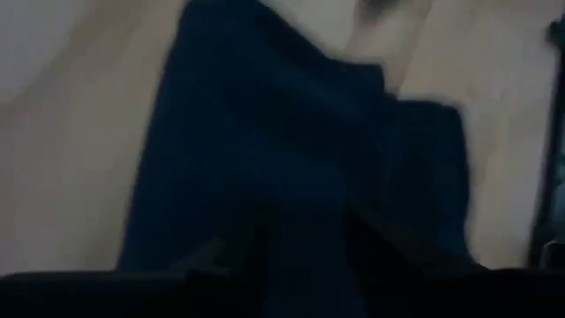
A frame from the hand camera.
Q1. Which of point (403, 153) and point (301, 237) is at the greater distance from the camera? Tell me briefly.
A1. Point (403, 153), by depth.

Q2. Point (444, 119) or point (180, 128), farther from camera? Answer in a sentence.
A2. Point (444, 119) is the farther one.

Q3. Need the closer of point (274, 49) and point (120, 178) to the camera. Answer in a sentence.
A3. That would be point (120, 178).

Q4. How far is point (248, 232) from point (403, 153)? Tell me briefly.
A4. About 16.3 cm.

